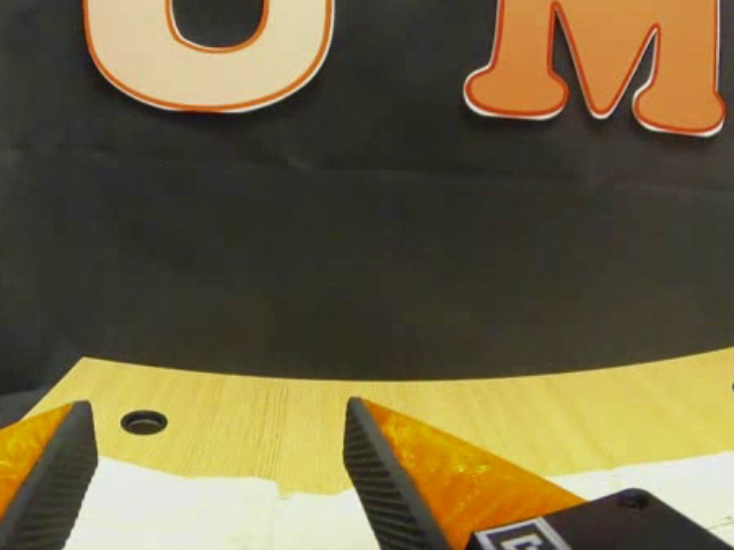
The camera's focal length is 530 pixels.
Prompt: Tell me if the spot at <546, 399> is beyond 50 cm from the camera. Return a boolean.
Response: True

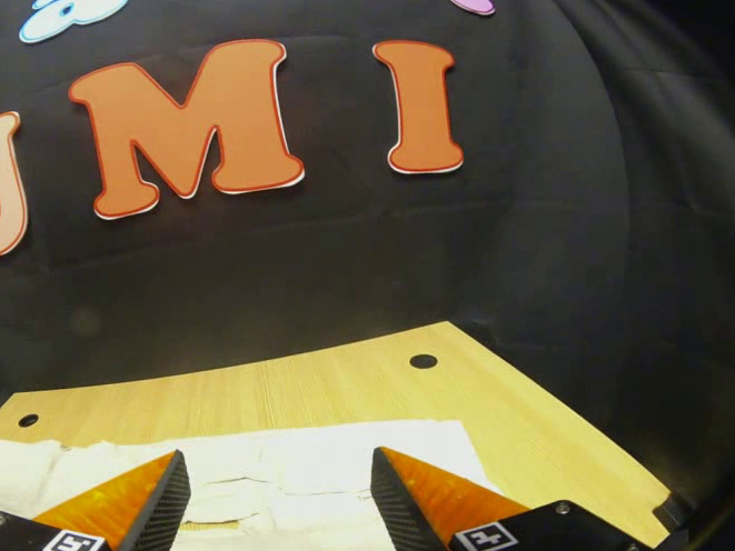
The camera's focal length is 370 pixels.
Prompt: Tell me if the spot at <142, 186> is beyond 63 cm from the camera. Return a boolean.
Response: False

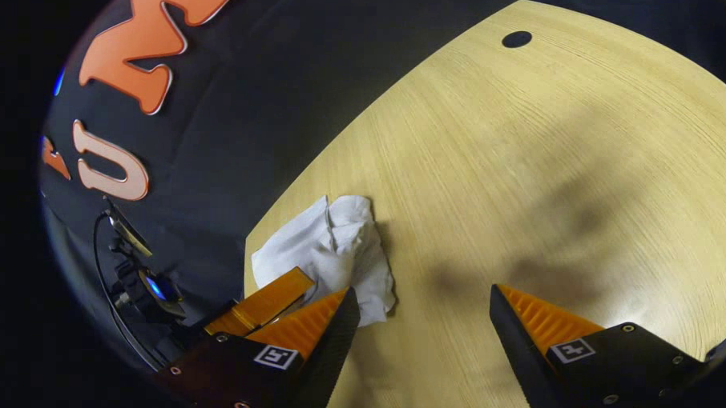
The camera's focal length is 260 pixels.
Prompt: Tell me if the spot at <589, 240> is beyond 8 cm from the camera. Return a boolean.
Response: True

